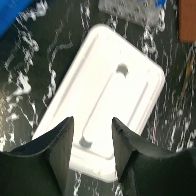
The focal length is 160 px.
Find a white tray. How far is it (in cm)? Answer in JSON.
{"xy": [105, 94], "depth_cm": 35.4}
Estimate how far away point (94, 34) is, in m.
0.323
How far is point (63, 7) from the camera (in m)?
0.313
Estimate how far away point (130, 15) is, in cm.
35.0
